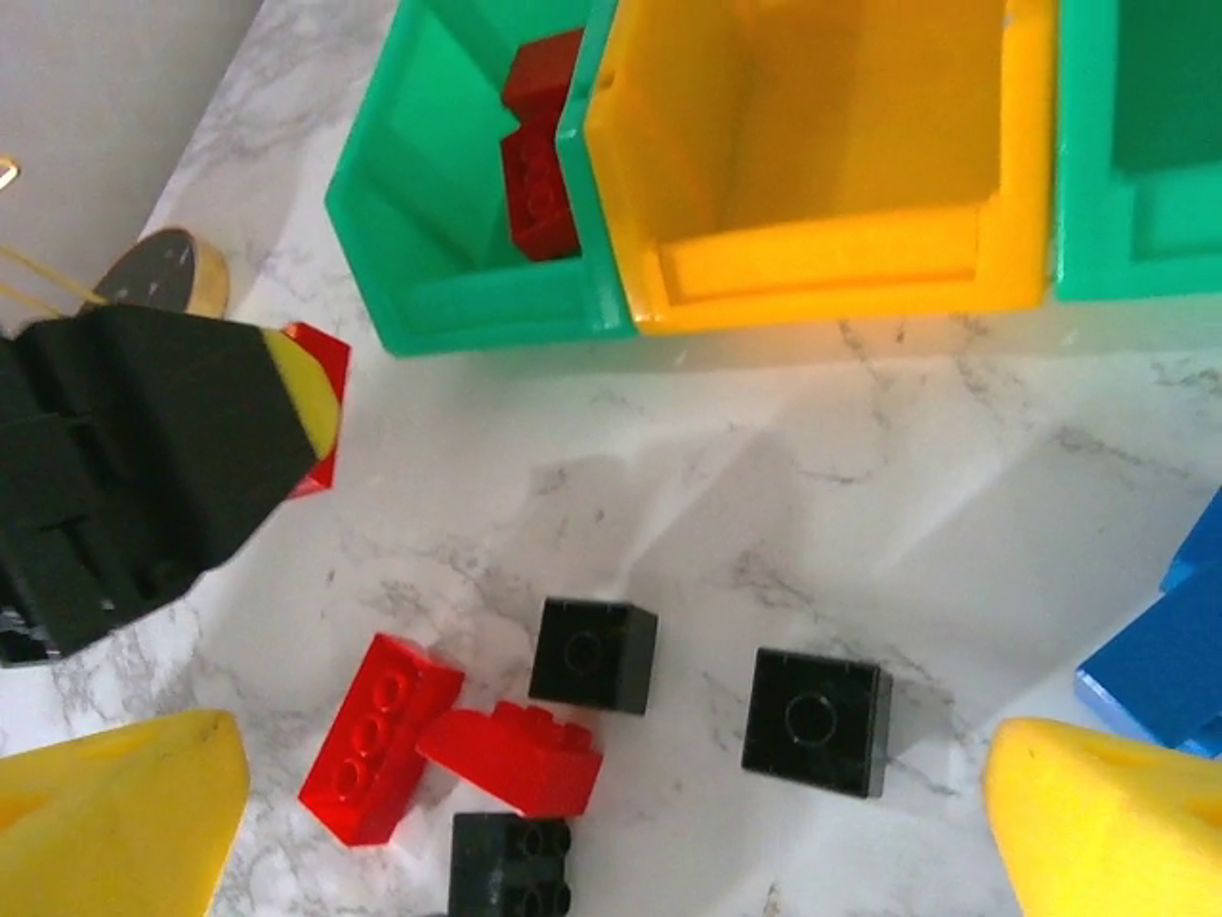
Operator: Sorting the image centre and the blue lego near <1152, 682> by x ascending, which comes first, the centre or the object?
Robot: the centre
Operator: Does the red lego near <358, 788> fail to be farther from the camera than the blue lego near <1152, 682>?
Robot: no
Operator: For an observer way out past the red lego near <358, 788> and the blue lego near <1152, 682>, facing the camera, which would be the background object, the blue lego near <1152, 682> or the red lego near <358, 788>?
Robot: the blue lego
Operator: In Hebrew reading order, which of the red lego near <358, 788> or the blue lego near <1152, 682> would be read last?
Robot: the red lego
